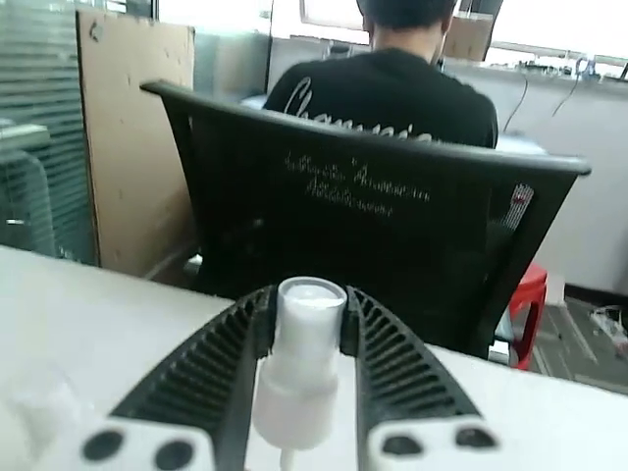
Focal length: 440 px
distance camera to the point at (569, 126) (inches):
74.2
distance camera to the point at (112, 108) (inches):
39.5
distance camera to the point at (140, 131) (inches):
43.4
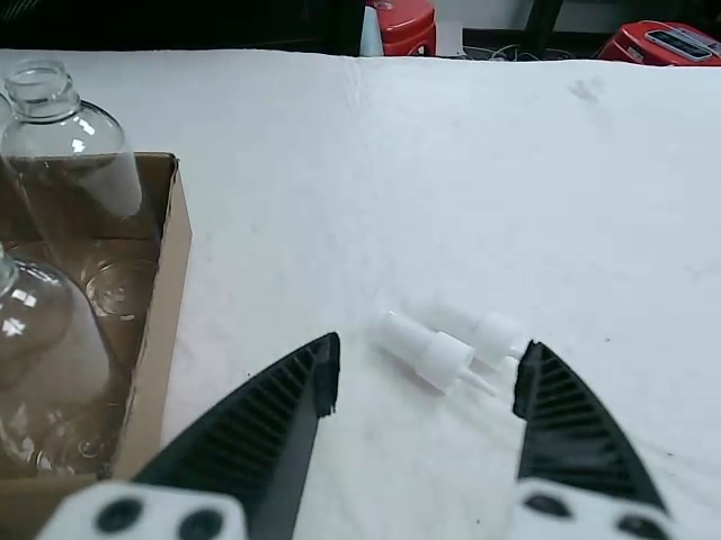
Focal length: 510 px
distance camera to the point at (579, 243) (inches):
11.4
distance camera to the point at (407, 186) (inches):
12.3
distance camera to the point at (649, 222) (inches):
12.0
